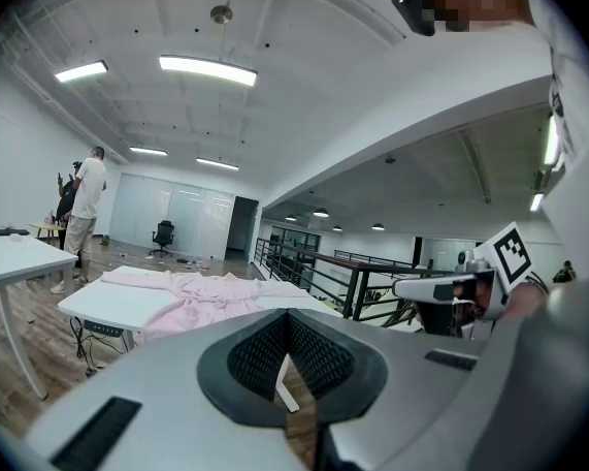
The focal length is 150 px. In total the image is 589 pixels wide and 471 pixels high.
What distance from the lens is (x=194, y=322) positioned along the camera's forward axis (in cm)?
39.4

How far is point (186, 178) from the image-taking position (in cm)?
406.8

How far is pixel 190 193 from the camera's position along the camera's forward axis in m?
4.19

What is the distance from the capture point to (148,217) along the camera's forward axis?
11.454 ft

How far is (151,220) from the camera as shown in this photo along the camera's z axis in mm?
3554

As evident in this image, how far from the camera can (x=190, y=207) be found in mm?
4222

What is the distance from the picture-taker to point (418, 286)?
153mm

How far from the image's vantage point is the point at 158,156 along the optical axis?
3.48 m

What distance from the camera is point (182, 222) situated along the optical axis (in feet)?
13.48

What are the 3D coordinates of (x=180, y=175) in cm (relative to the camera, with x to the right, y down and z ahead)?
(-352.2, -188.2, 394.3)

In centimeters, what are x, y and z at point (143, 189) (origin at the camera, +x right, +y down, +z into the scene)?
(-442.6, -136.7, 335.2)
